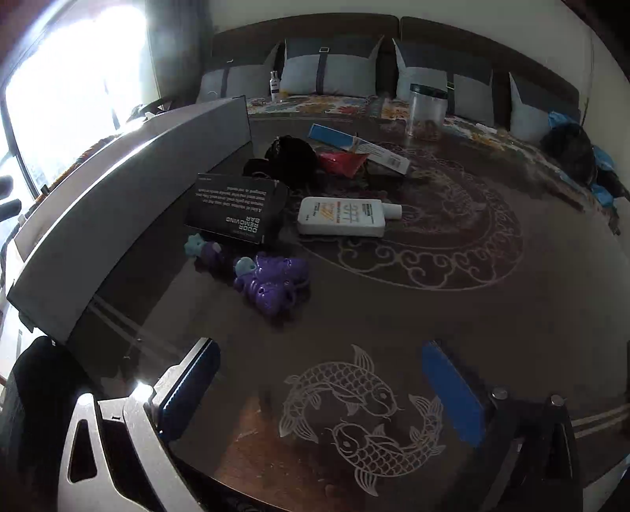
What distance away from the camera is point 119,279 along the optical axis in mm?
212

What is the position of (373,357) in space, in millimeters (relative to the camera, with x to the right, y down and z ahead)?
(38, 61, 161)

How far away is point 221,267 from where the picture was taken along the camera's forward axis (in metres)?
0.203

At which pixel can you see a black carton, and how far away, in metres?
[240, 213], 0.206 metres

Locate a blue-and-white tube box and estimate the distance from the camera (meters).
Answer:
[354,146], 0.285 meters

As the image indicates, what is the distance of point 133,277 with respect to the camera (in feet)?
0.702

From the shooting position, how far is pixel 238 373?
0.507 feet

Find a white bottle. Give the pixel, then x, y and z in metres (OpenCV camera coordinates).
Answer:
(343, 217), at (0.023, -0.052, 0.233)

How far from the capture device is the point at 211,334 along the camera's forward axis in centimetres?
17.4

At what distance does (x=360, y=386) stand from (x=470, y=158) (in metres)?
0.471

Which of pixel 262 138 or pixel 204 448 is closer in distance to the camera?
pixel 204 448

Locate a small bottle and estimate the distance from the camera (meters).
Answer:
(275, 85), 0.913 meters

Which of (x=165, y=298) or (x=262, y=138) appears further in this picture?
(x=262, y=138)

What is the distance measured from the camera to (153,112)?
101.0 centimetres

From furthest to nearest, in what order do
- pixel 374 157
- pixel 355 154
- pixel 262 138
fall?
pixel 262 138 > pixel 374 157 > pixel 355 154

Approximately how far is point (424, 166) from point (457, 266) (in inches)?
8.37

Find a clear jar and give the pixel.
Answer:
[427,110]

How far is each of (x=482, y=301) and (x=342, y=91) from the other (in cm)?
126.3

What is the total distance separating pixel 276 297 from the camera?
0.172m

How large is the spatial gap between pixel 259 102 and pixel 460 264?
1.270 m

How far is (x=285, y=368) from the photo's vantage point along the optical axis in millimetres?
158

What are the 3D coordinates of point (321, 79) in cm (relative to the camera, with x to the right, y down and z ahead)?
(1.0, -100.4, 98.4)
